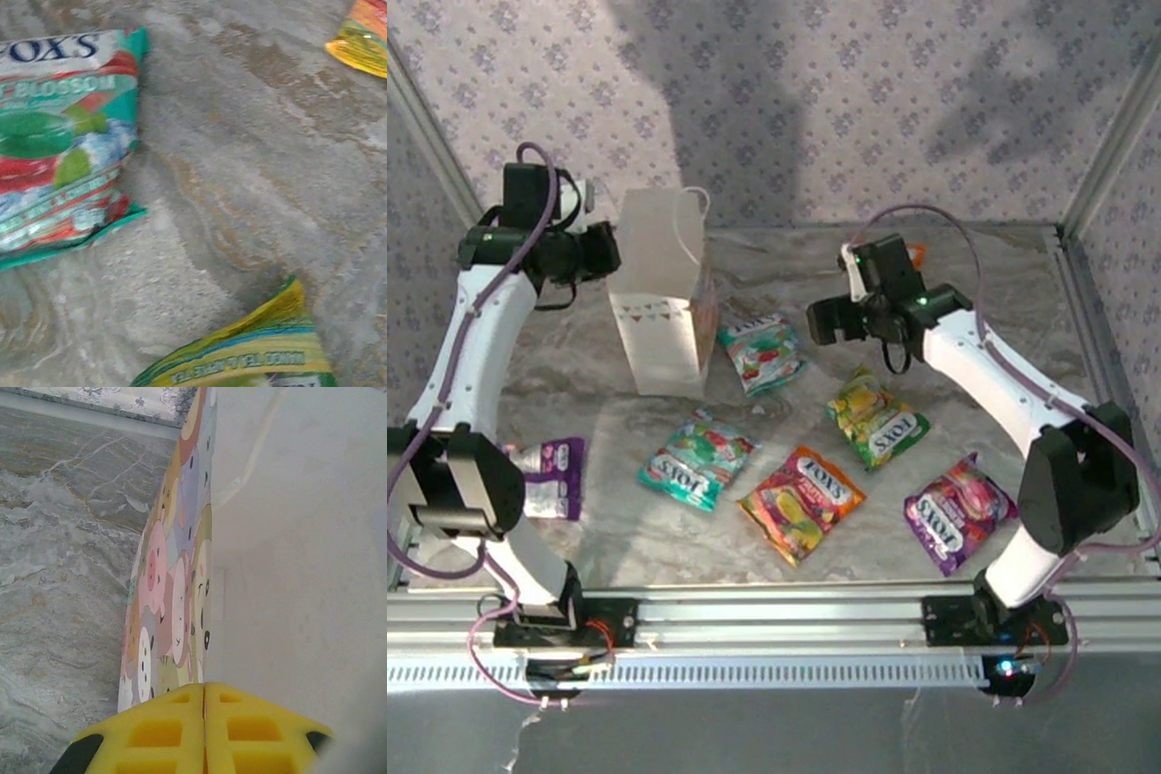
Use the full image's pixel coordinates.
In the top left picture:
Need the left-right offset of the teal packet at [36, 148] wrt the fingertips. Report lengths in mm. Positive means left.
97
What's the distance between the gripper's fingertips and the yellow-green packet at [236, 371] in mm?
145
From the fingertips, how far forward (along the gripper axis) is the teal packet at [36, 148] in mm?
152
